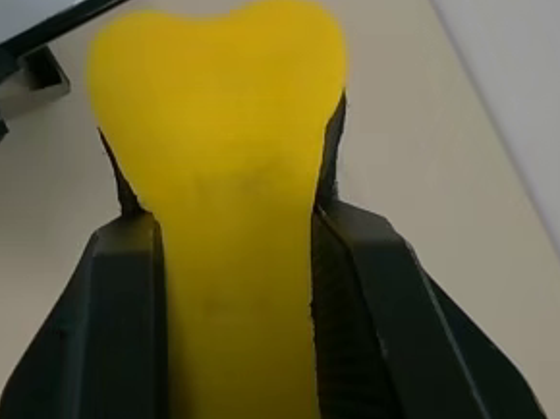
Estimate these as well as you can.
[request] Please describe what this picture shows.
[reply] A smooth yellow object with a two-lobed end is positioned between the dark jaws of a gripper, above a plain beige surface.
[request] If I'm looking through this camera, how far away is the surface at column 174, row 174? In centimeters, please. Number only.
[reply] 9.2
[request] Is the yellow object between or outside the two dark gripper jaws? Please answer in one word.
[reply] Between
[request] Give me the depth of the point at column 221, row 259. In centimeters, please. Number only.
[reply] 9.0
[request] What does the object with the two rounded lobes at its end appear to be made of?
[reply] Possibly foam or plastic
